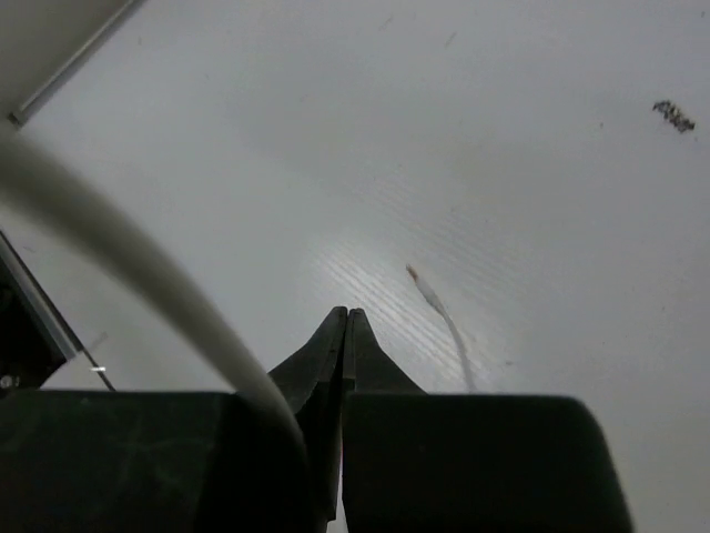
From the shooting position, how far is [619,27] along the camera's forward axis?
0.314 m

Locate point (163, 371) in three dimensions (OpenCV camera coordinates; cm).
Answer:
(-14.6, 7.8, 31.4)

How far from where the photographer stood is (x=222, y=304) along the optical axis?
1.053ft

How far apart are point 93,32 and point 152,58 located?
6.85 inches

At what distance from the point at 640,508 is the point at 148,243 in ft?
1.257

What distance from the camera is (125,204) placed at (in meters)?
0.389

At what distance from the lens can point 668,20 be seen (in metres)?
0.305

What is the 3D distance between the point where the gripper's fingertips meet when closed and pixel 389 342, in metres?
0.131

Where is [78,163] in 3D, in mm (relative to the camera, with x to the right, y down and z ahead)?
(-287, -99, 431)

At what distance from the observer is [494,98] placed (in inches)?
12.65

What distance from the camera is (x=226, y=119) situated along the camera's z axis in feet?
1.289

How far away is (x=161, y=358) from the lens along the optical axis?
0.318 m

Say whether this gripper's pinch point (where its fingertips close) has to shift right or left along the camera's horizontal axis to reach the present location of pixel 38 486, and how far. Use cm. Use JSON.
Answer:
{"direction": "left", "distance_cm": 1.7}

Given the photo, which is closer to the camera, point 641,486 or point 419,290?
point 641,486

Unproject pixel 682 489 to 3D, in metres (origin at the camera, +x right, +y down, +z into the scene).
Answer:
(0.153, 0.109, 0.208)

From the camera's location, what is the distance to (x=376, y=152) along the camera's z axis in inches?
13.10

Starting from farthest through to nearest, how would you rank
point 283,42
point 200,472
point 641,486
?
point 283,42 > point 641,486 > point 200,472

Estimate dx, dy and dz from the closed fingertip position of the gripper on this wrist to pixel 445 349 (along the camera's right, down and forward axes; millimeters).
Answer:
(55, 33, 115)

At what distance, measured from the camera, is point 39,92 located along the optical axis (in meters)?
0.533

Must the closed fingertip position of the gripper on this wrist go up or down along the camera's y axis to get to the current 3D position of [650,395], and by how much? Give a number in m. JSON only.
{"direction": "down", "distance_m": 0.050}

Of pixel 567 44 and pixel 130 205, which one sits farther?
pixel 130 205

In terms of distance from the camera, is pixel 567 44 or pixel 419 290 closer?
pixel 419 290

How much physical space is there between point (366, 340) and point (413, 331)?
0.547 feet

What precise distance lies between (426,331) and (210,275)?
172 millimetres

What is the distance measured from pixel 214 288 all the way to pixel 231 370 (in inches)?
2.54

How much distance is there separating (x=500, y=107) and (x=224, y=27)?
11.98 inches

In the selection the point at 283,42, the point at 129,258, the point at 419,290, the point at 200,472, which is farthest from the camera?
the point at 283,42
